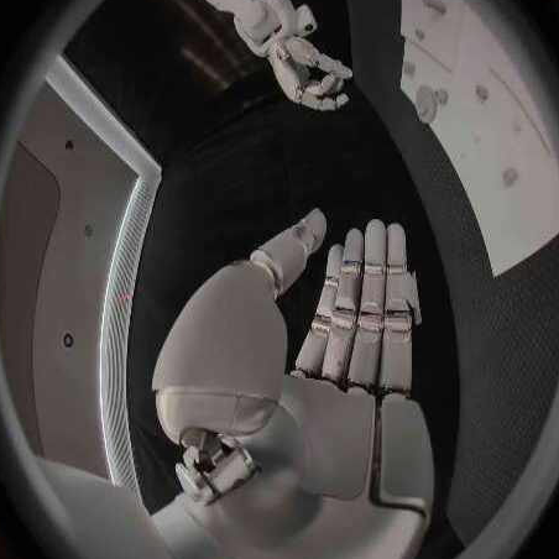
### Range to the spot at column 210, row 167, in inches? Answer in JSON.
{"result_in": 42.2}

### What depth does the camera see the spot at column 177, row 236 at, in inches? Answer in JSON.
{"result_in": 39.6}

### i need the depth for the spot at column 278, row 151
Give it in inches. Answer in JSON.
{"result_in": 34.9}

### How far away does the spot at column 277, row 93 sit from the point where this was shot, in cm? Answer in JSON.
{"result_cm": 98.1}

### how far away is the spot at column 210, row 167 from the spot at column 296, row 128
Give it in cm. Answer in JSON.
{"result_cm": 64.3}

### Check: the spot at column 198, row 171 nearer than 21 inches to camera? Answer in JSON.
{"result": false}

